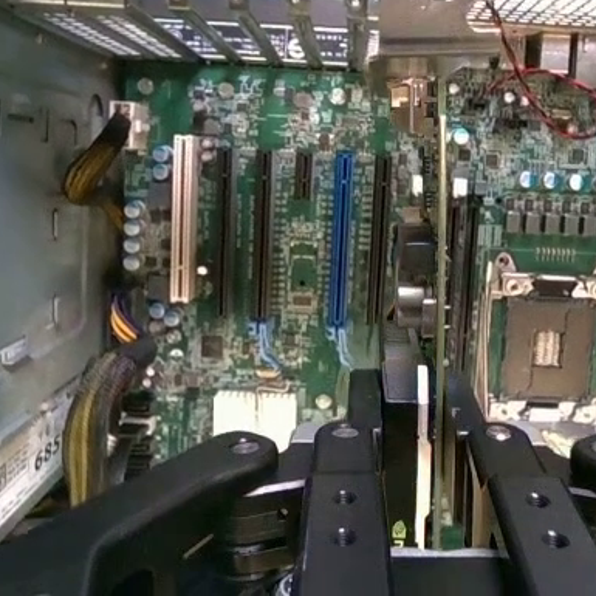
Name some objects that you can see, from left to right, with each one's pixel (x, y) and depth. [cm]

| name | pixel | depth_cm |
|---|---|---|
| black cable bundle | [84, 178] | 25.4 |
| black cable bundle | [90, 468] | 25.5 |

